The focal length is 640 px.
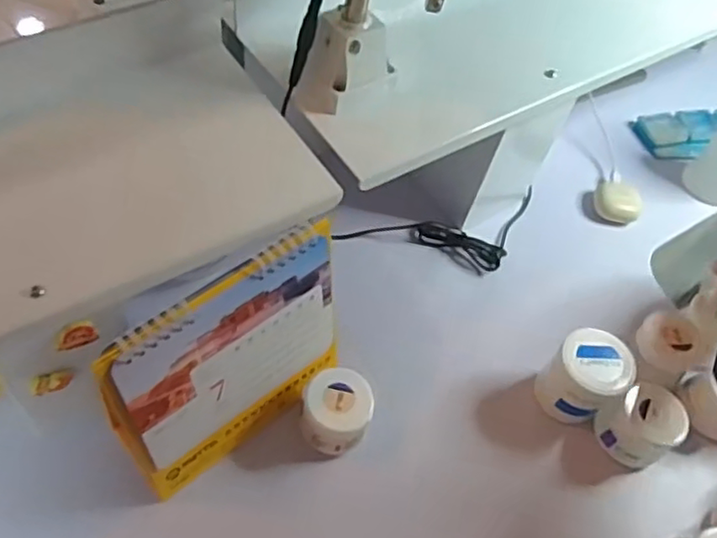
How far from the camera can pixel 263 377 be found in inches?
17.80

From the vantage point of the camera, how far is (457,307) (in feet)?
1.986

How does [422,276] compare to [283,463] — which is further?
[422,276]

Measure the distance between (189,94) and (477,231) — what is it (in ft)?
1.003

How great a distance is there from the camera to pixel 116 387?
35.0 cm

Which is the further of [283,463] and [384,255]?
[384,255]

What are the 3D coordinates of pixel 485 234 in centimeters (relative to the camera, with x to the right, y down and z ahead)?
(12.3, -3.4, 64.2)

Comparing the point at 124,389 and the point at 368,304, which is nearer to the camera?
the point at 124,389

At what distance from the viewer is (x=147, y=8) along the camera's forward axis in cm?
45.6

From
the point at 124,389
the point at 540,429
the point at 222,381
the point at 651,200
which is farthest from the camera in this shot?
the point at 651,200

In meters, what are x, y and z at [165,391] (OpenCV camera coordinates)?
(-0.118, 0.074, 0.377)

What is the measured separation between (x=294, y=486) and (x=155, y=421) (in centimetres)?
15.3

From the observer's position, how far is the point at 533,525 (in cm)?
49.2

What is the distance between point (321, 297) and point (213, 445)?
0.139 meters

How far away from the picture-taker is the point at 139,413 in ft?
1.224

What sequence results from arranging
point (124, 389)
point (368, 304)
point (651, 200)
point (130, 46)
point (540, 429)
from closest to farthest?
point (124, 389) → point (130, 46) → point (540, 429) → point (368, 304) → point (651, 200)

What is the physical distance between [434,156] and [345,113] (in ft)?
0.240

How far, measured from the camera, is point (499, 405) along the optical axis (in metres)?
0.530

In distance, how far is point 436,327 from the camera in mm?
594

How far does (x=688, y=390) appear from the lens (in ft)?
1.842

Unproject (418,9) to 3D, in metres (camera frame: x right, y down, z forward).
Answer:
(0.063, -0.282, 0.706)

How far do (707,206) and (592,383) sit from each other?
31.8cm

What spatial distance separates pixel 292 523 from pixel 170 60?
370 millimetres
